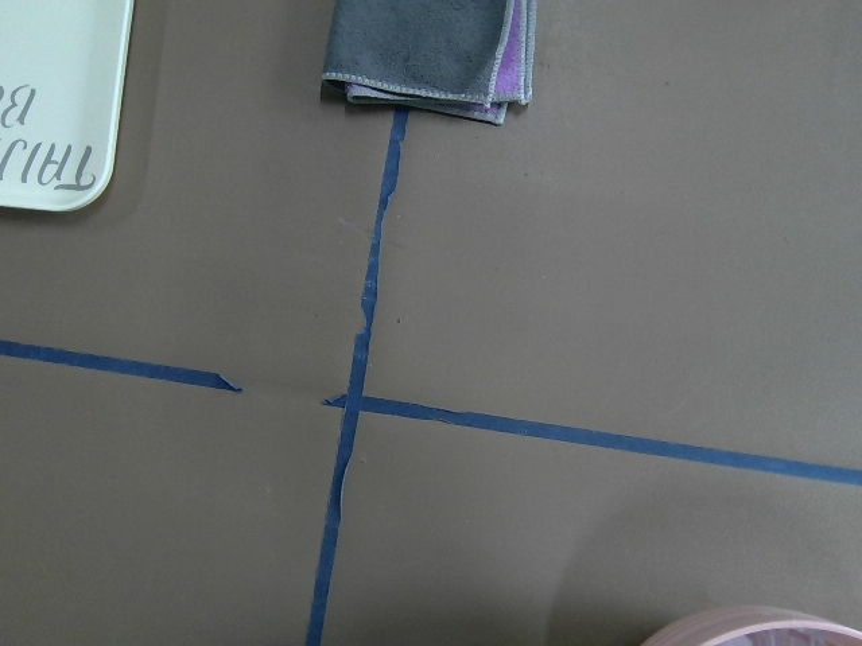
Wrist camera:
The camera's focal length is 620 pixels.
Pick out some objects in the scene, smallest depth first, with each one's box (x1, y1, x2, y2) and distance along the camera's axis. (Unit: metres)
1. gray folded cloth: [322, 0, 537, 124], 0.411 m
2. white tray: [0, 0, 133, 211], 0.423 m

